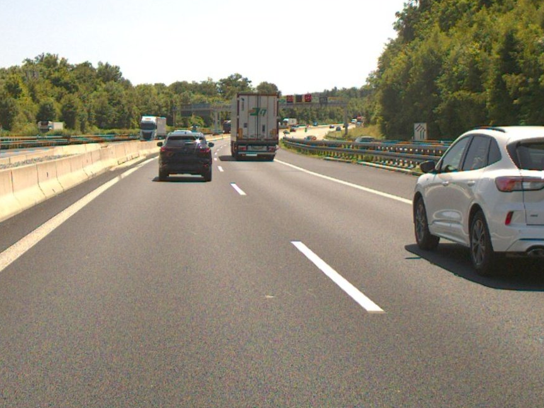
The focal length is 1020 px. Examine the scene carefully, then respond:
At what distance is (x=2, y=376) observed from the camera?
254 inches

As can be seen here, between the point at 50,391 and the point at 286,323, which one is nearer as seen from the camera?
the point at 50,391

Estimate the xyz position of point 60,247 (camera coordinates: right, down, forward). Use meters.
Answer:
(-2.89, 0.57, 13.86)

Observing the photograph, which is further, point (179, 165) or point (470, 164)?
point (179, 165)

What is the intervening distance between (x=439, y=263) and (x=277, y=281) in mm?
2758

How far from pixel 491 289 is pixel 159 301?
3.41 m

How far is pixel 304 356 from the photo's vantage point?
7.30 meters

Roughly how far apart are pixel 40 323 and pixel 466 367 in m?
3.40

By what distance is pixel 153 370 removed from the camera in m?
6.91

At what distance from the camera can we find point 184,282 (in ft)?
35.1

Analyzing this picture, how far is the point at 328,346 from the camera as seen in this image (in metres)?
7.73

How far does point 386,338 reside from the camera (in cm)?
798

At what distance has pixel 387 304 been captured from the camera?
9.67 meters

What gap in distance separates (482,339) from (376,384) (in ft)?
5.86

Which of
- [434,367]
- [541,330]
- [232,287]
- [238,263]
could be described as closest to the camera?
[434,367]

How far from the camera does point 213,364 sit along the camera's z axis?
22.5 feet

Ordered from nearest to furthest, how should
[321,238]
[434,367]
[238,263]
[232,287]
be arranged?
[434,367]
[232,287]
[238,263]
[321,238]

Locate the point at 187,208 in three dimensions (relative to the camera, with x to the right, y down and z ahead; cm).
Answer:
(-177, 9, 2132)

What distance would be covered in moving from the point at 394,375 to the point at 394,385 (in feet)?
0.76

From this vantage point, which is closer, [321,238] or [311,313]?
[311,313]

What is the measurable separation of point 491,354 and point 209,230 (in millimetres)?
9475

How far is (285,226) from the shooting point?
57.8 feet

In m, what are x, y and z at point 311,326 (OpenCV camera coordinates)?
(0.32, 0.96, 8.49)
